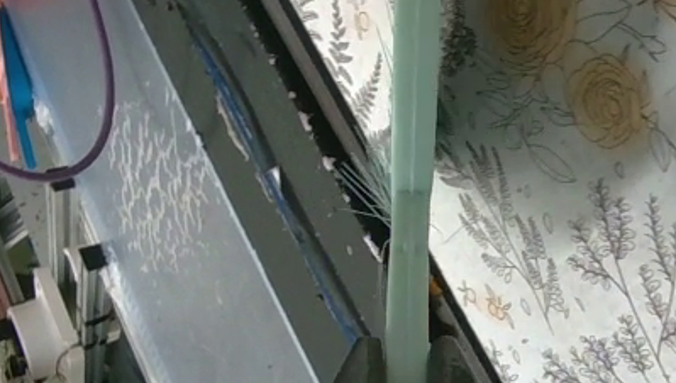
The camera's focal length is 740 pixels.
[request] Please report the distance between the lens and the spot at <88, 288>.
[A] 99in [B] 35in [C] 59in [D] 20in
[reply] [B]
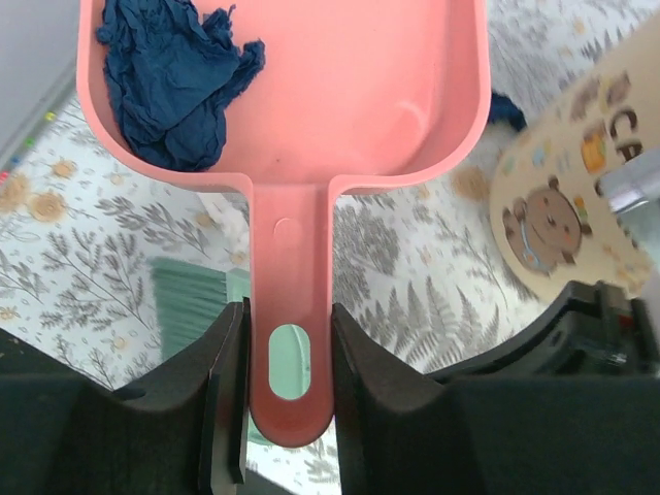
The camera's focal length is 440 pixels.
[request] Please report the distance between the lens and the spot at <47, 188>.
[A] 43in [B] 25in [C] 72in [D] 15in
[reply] [D]
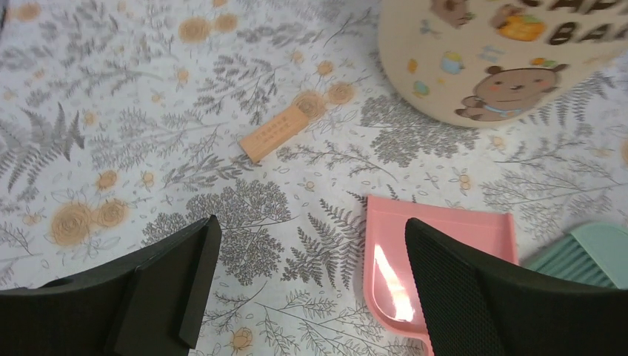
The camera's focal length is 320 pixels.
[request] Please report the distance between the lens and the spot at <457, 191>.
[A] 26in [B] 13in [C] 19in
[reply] [B]
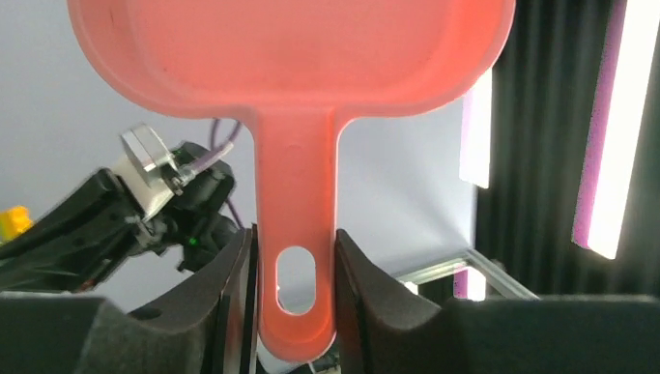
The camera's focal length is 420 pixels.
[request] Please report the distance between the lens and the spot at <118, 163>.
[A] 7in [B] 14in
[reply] [B]
